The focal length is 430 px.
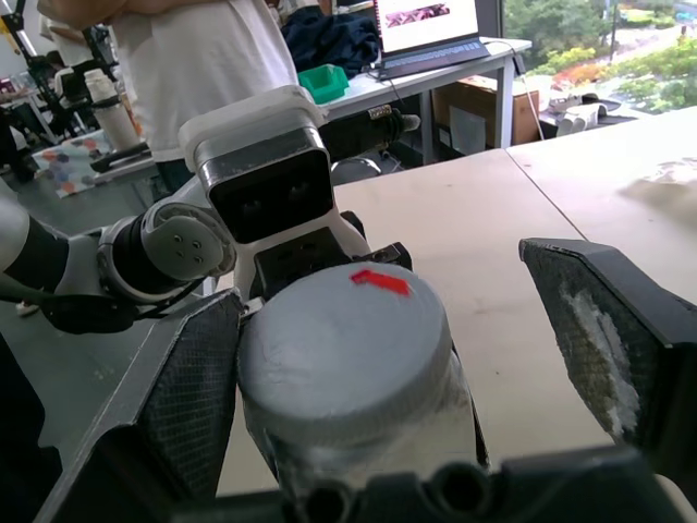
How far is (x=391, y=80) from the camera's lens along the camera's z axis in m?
1.265

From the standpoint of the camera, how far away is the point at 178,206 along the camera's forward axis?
25.6 cm

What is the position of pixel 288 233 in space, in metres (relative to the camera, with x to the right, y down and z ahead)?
(-0.022, -0.011, 0.168)

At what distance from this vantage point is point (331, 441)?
7.9 centimetres

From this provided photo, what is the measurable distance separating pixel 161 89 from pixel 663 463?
1.081 m

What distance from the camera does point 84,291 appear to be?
288 mm

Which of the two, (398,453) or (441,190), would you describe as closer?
(398,453)

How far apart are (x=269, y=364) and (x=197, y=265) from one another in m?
0.199

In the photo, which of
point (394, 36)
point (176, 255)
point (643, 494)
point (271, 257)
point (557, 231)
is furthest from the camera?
point (394, 36)

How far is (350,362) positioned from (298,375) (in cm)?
1.1

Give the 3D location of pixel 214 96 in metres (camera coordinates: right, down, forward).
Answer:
(-0.292, -0.377, 0.959)

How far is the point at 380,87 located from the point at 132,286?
1.098 meters

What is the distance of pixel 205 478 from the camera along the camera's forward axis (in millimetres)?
70

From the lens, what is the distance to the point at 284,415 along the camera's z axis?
82 mm

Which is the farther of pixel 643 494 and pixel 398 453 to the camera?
pixel 398 453

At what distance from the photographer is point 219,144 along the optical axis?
0.145 meters

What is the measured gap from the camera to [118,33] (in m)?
0.919

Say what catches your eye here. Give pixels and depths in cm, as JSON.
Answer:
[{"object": "person", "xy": [218, 56], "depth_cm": 94.1}, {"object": "pale grey lid", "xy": [343, 343], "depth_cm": 9.0}, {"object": "laptop", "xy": [426, 21], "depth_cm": 139.7}]
